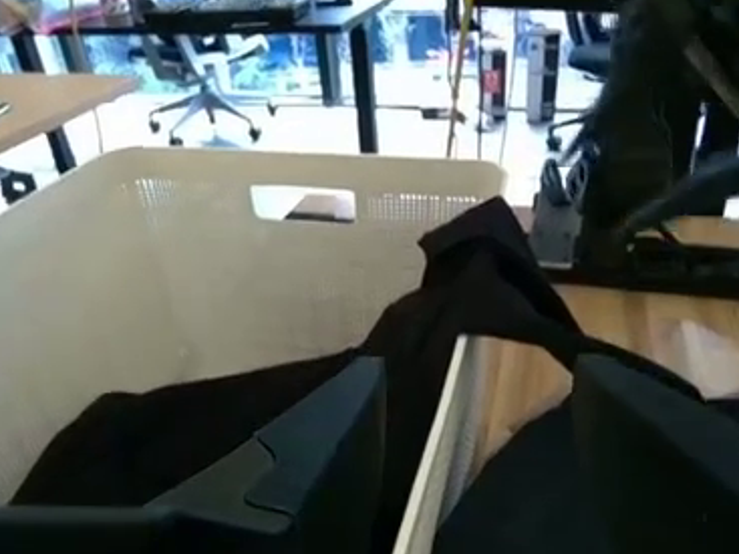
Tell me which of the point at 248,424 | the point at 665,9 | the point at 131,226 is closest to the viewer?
the point at 665,9

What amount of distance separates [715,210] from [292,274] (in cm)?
29.8

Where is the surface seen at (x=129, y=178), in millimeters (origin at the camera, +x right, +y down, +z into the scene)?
(-174, -72, 486)

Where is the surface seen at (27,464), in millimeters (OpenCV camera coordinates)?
(-216, 119, 422)

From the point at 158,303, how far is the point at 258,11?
172.6 cm

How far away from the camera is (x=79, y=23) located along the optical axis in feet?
7.25

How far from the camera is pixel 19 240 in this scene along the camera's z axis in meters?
0.41

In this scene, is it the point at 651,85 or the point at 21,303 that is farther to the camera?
the point at 21,303

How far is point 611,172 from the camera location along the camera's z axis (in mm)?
586

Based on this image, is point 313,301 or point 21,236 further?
point 313,301

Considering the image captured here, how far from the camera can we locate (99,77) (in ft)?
4.79

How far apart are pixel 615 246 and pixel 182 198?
1.486ft

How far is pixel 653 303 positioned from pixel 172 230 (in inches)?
19.08

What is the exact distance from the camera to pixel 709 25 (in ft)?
0.88

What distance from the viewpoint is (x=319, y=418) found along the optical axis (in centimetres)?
8.1

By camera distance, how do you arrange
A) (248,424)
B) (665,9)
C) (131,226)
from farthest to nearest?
(131,226), (248,424), (665,9)

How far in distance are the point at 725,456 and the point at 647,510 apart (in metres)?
0.01

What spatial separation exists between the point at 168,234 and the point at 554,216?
1.635 feet

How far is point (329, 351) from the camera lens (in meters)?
0.53

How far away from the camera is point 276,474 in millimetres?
67

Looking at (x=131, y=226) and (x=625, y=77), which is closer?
(x=625, y=77)

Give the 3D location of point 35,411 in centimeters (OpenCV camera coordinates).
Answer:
(-21.3, 8.6, 42.7)

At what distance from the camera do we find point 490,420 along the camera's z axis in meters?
0.54
